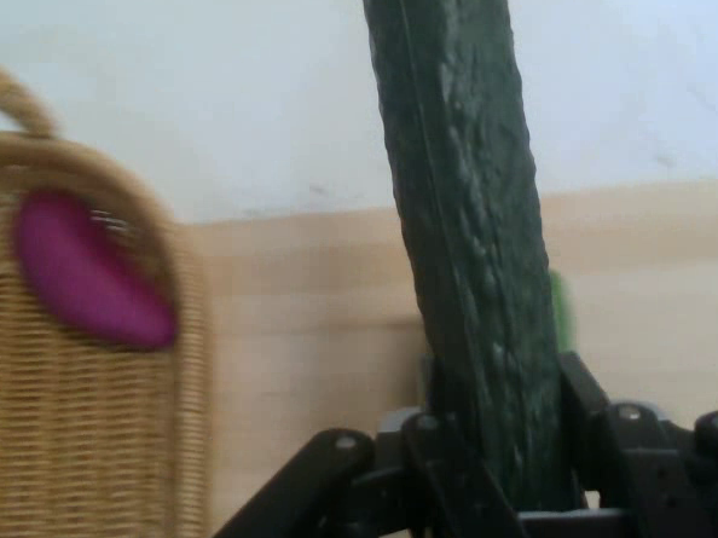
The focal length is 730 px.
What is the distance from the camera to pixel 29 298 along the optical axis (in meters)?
0.422

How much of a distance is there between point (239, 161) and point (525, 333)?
316mm

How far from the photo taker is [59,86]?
47.8 cm

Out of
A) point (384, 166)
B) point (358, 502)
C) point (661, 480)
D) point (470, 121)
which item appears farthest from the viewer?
point (384, 166)

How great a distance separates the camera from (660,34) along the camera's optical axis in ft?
1.379

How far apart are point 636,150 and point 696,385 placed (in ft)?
0.427

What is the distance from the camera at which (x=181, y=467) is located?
350mm

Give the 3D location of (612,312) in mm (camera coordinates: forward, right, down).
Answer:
(371, 129, 22)

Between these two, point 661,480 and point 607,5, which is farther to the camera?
point 607,5

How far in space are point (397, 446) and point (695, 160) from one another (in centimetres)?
31.8

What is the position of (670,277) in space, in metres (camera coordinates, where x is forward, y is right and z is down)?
(0.372, 0.158, 0.004)

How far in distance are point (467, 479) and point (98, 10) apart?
0.469 metres

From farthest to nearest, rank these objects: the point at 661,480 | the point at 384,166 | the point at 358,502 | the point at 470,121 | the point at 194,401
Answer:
the point at 384,166, the point at 194,401, the point at 470,121, the point at 358,502, the point at 661,480

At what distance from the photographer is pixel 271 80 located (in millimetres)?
456

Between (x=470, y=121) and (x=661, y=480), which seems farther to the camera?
(x=470, y=121)

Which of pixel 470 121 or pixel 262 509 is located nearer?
pixel 262 509

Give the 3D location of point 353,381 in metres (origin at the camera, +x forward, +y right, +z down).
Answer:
(0.379, -0.003, 0.059)

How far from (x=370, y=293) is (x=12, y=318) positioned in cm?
20.4

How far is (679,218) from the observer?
38.2 centimetres

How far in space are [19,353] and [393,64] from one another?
33.3 centimetres

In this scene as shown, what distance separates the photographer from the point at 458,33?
15.2 cm

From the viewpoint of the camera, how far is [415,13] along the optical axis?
0.153m

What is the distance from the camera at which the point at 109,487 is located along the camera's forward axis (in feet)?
1.240
